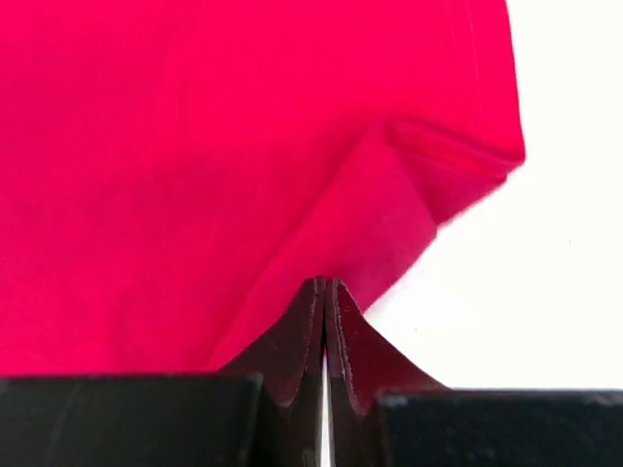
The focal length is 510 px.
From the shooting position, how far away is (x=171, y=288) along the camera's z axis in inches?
7.59

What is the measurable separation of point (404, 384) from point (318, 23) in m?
0.136

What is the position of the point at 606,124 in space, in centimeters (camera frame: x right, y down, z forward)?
(10.9, -4.0, 18.0)

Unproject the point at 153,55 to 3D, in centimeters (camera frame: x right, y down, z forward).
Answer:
(-5.5, -6.2, 17.7)

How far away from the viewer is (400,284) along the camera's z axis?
19.2 centimetres

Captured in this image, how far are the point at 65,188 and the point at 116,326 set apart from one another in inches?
2.15

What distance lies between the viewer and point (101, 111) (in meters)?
0.180

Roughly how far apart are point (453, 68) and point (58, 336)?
177 millimetres

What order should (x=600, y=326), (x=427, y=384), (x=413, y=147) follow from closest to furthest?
(x=427, y=384) < (x=413, y=147) < (x=600, y=326)

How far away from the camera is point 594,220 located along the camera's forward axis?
0.188 meters

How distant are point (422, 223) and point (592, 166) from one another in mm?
68

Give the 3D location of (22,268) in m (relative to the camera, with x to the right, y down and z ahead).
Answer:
(-0.108, 0.013, 0.191)

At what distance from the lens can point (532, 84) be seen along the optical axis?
177mm

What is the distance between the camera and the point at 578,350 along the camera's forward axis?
198 mm

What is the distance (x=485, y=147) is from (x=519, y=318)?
69mm

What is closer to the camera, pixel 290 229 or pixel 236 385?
pixel 236 385

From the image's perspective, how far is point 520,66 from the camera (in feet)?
0.577

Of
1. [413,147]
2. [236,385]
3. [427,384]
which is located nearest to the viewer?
[236,385]

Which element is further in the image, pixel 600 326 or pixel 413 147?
pixel 600 326

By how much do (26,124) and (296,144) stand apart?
0.095 m

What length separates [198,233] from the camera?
0.617 feet

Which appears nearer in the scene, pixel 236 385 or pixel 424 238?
pixel 236 385

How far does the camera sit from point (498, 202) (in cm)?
18.6
